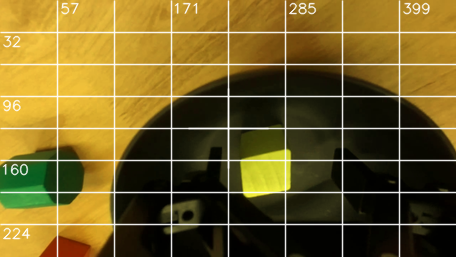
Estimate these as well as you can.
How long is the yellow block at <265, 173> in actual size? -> 4.2 centimeters
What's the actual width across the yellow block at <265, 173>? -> 2.8 centimeters
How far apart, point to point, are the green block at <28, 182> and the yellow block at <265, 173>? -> 15.2 centimeters
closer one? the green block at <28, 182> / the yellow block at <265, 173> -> the yellow block
